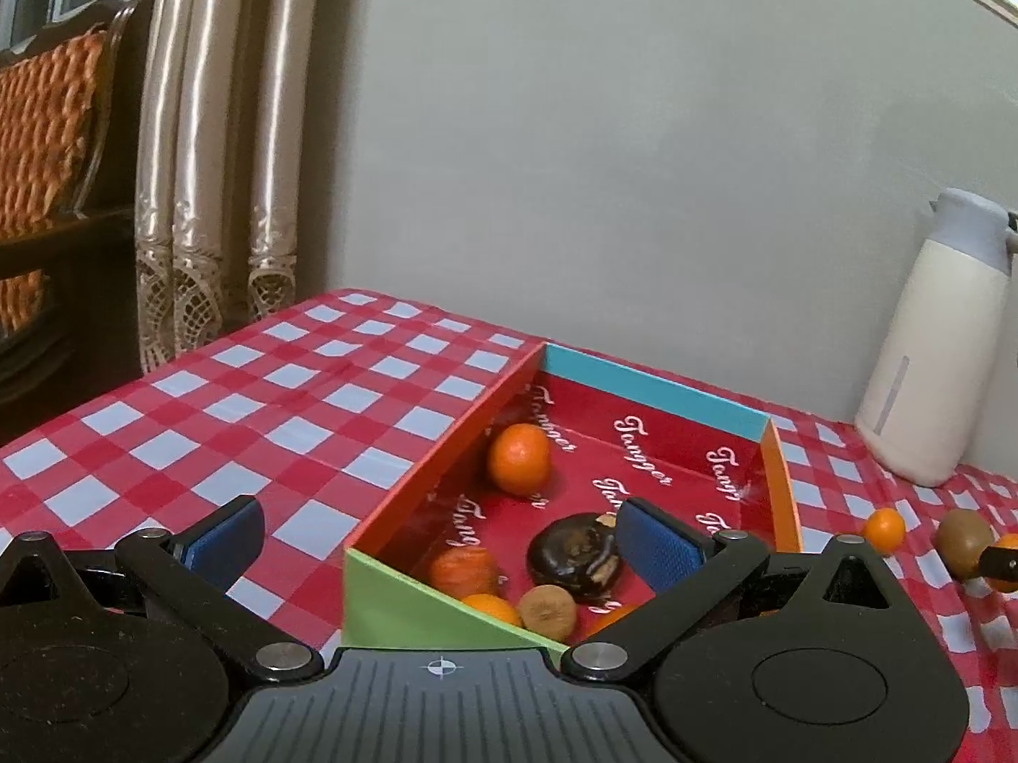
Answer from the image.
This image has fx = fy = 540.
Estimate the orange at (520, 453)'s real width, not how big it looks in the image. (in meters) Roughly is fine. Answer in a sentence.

To fit around the orange at (520, 453), the fingers should spread 0.03 m.

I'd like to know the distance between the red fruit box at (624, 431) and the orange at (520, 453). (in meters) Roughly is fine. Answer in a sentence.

The segment joining the red fruit box at (624, 431) and the orange at (520, 453) has a length of 0.11 m.

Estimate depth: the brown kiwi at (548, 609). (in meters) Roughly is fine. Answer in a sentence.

From the viewpoint of this photo, the brown kiwi at (548, 609) is 0.19 m away.

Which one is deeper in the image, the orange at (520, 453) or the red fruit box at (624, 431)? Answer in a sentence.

Between the orange at (520, 453) and the red fruit box at (624, 431), the one that lies farther from the camera is the red fruit box.

